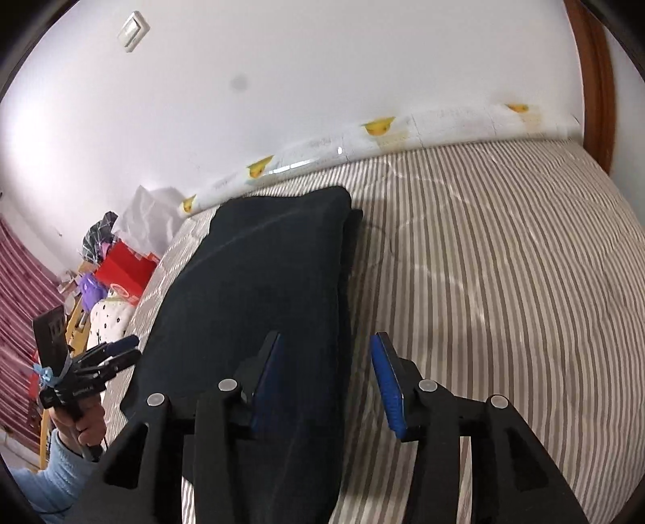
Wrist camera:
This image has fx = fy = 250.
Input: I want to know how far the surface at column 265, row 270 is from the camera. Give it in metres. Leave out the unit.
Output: 0.21
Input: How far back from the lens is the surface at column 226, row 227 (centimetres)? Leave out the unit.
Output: 32
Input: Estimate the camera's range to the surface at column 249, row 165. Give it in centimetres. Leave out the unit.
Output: 48
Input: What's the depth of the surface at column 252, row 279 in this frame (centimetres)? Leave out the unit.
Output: 21
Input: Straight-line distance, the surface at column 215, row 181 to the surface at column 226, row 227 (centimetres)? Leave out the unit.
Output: 30
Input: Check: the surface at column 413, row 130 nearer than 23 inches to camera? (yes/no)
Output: yes
